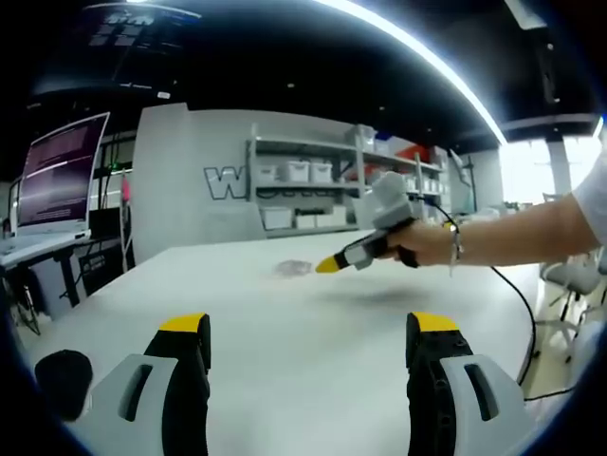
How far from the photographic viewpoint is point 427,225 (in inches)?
9.92

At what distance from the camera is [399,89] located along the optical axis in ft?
7.57

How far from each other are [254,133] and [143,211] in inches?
69.76

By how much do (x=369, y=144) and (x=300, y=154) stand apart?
44.52 inches

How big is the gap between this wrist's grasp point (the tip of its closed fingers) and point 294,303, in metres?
0.19

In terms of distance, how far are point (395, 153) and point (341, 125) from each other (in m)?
1.50

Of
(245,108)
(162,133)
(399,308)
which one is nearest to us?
(399,308)

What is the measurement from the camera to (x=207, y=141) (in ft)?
7.97

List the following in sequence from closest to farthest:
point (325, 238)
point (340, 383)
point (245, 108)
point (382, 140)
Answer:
point (340, 383), point (325, 238), point (245, 108), point (382, 140)

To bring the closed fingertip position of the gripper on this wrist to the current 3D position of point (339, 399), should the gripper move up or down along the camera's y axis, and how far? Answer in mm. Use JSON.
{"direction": "down", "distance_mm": 79}

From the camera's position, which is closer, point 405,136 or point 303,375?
point 303,375

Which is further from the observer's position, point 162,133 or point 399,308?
point 162,133

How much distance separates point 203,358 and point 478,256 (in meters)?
0.30

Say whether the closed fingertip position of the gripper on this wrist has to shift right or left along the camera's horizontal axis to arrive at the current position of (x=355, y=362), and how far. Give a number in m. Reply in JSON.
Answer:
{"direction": "right", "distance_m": 0.048}

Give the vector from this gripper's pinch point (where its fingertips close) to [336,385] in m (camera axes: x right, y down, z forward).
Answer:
(0.026, 0.078, 0.001)

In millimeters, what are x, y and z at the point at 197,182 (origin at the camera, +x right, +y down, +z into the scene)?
(-1496, -612, 2418)

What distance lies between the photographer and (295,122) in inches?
118.23

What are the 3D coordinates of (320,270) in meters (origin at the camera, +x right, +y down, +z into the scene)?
(0.021, 0.069, 0.320)

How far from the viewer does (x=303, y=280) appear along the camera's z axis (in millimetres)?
417

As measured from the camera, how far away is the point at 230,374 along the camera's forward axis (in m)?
0.14

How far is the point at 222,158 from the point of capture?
2561 mm

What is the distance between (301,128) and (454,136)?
3.80m

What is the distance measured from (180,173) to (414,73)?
138.98 inches

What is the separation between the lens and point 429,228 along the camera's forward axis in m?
0.24

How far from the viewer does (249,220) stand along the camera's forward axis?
149.4 centimetres

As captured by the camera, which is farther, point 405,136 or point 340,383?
point 405,136

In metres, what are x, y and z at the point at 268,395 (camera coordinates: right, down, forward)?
(-0.030, 0.131, 0.114)
